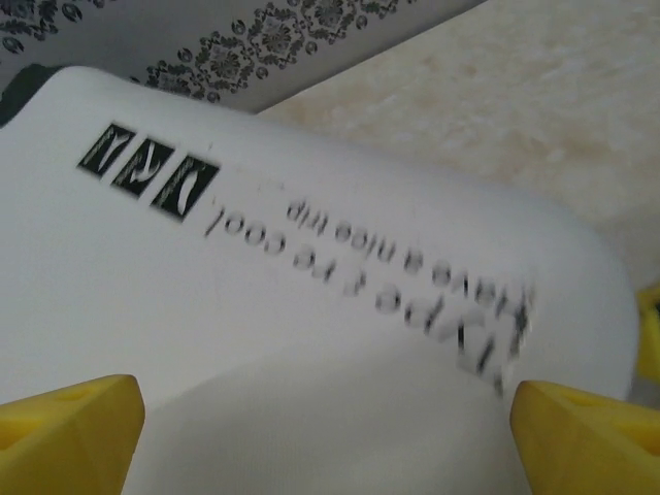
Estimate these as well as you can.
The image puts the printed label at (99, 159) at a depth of 18.4 cm.
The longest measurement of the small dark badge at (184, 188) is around 2.5 cm.
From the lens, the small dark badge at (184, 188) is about 16.2 cm away.
